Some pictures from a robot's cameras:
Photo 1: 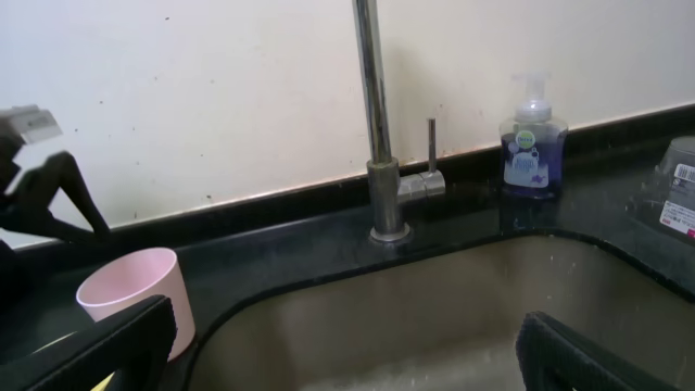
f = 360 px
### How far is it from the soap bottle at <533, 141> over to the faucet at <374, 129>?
239 millimetres

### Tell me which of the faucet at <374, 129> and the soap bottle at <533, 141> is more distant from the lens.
the soap bottle

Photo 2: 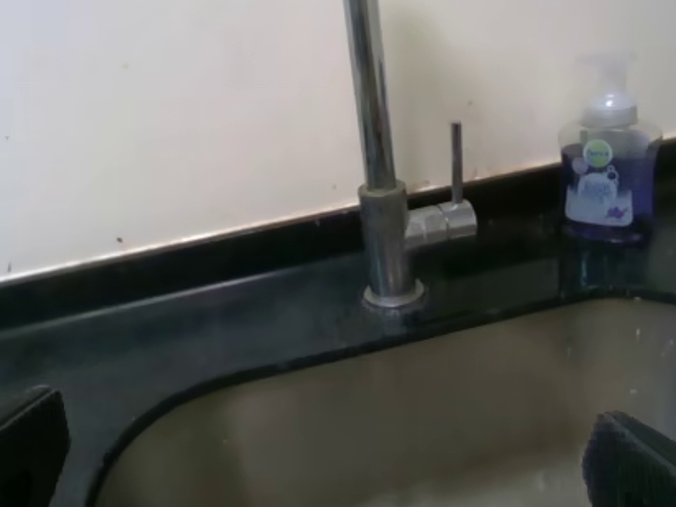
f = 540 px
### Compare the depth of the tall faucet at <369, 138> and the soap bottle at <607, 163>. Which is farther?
the soap bottle

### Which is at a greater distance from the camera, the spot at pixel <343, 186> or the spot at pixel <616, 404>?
the spot at pixel <343, 186>

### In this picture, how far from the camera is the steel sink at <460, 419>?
447 millimetres

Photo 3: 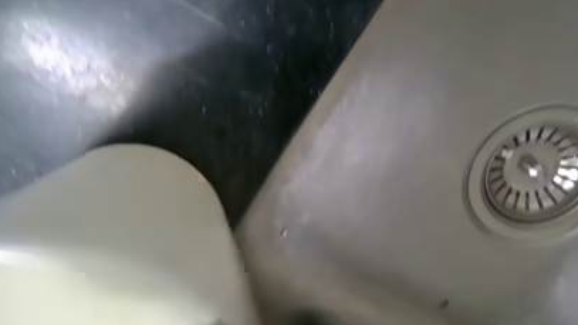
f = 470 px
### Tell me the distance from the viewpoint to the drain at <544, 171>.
324 millimetres

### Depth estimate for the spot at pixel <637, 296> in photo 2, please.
430 millimetres

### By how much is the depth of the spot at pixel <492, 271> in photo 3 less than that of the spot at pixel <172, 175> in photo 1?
129 millimetres

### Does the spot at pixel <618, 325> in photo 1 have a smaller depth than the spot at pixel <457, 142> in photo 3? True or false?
false

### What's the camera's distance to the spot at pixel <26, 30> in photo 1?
387 millimetres

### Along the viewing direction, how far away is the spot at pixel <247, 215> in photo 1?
504 millimetres

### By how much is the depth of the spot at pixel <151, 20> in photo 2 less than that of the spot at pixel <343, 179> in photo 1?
91 millimetres

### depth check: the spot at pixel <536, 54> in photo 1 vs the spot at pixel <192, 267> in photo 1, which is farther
the spot at pixel <536, 54> in photo 1

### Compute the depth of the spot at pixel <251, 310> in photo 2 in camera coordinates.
463 millimetres

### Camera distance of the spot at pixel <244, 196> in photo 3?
150 millimetres

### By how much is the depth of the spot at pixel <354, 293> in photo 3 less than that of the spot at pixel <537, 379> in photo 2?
104 millimetres

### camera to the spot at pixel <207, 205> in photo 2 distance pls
498 millimetres

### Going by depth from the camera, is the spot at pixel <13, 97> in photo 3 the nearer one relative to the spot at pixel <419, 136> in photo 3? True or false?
true

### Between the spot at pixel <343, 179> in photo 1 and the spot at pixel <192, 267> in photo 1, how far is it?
233 millimetres

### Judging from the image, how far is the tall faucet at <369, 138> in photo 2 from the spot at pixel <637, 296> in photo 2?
246 millimetres

